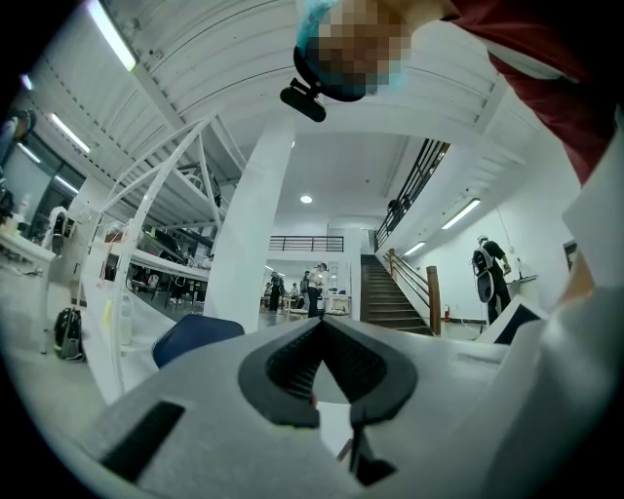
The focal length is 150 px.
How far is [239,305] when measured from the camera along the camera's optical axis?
74.1 centimetres

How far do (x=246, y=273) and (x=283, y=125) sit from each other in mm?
1405

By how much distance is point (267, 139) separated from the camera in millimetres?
1020

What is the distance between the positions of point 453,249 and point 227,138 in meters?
4.944

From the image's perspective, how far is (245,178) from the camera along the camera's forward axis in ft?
2.906

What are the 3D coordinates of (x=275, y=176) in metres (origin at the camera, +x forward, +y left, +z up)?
(1.098, 0.333, 0.572)

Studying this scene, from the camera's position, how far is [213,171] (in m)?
1.145

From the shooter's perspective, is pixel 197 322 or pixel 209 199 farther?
pixel 209 199

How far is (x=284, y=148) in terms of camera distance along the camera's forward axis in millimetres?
1215

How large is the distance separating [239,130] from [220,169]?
80.7 cm

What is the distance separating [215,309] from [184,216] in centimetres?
98.8

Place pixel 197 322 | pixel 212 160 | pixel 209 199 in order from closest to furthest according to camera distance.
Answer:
1. pixel 197 322
2. pixel 209 199
3. pixel 212 160

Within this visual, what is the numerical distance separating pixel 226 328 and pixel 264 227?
65.8 cm

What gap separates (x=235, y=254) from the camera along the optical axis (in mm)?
773

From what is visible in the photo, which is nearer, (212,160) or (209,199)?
(209,199)

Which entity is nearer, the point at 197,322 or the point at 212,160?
the point at 197,322

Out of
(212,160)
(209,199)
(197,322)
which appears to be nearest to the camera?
(197,322)

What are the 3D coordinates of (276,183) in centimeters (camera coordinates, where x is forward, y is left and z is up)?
(111.0, 32.5, 51.6)

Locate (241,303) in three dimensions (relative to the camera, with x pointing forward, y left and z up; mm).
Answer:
(754, 429, -320)

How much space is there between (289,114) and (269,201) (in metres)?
1.139

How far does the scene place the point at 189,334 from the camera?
418 mm

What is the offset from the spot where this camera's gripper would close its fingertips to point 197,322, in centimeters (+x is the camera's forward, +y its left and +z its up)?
(36.3, 50.3, -25.7)

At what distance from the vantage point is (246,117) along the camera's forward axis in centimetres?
129.8

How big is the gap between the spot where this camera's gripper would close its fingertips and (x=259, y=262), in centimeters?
87.7

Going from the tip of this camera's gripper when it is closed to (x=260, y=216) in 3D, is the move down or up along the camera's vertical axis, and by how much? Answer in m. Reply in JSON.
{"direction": "up", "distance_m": 0.261}

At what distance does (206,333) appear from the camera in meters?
0.458
